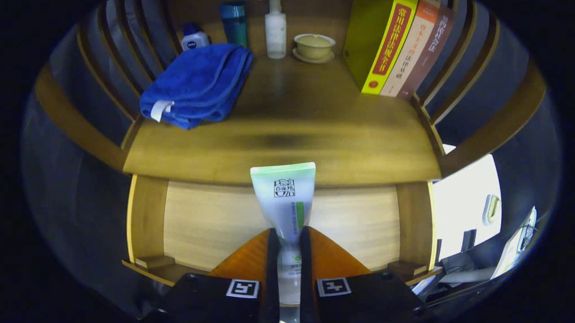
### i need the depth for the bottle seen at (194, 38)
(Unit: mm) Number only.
277

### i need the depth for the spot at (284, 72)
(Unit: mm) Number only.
336

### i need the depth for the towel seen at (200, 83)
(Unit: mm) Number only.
241

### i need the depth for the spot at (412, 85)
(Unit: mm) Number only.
264

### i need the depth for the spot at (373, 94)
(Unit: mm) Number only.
305

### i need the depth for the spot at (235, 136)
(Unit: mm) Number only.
267

